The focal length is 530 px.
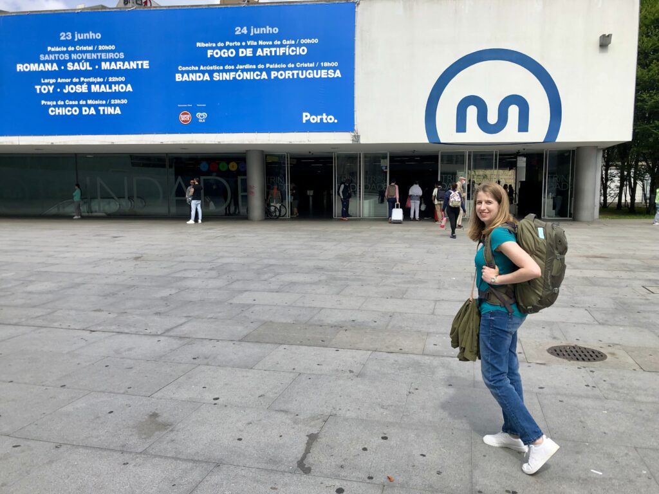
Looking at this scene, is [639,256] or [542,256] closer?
[542,256]

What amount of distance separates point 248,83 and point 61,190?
11.6 m

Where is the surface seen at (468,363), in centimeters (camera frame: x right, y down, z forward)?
(126, 106, 480)

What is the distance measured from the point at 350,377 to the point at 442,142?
15229 mm

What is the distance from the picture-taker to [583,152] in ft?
65.7

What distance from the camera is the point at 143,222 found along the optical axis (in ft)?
68.4

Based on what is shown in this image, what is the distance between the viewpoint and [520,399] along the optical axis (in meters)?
3.14

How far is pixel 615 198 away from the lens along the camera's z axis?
37.5m

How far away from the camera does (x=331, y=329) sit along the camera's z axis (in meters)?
5.98

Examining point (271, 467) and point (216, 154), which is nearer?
point (271, 467)

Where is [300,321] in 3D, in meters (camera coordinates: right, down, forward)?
(-0.34, 0.89, 6.32)

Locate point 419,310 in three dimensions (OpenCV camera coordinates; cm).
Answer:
(115, 81, 678)

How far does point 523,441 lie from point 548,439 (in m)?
0.14

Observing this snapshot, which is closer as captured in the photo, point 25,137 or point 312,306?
point 312,306

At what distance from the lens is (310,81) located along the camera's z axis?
60.7 ft

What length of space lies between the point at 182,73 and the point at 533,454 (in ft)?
61.7

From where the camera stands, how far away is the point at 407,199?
22.0m

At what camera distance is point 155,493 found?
2.84 metres

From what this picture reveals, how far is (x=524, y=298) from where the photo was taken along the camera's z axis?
2.93 meters

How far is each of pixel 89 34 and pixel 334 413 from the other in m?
19.8

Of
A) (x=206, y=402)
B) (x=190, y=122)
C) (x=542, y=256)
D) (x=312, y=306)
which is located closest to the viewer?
(x=542, y=256)

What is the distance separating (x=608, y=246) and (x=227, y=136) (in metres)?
12.8

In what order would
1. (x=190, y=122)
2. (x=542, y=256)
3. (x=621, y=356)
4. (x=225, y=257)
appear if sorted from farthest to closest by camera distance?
(x=190, y=122), (x=225, y=257), (x=621, y=356), (x=542, y=256)
